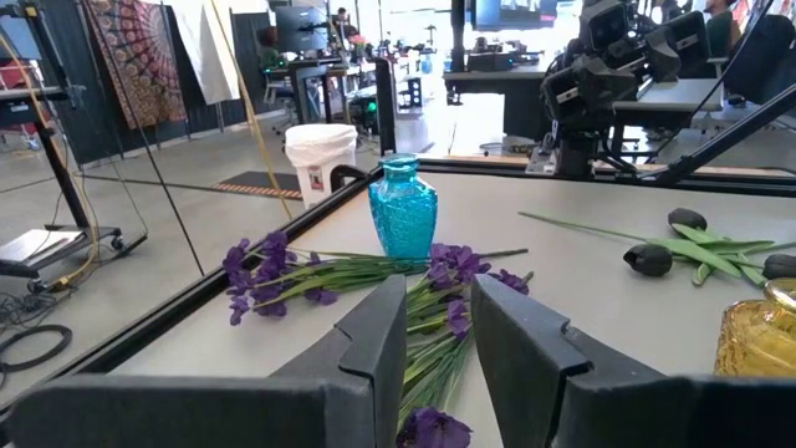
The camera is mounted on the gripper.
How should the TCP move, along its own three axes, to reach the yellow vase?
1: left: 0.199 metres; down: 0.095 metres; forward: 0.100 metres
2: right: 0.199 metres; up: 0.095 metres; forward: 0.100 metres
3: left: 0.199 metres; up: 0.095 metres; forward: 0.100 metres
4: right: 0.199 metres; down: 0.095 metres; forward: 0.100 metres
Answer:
4
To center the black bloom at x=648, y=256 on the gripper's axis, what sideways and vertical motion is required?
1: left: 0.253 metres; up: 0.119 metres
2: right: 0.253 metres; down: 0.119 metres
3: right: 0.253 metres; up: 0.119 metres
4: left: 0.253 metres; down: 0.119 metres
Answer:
2
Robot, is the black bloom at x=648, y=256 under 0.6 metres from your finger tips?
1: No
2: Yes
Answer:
2
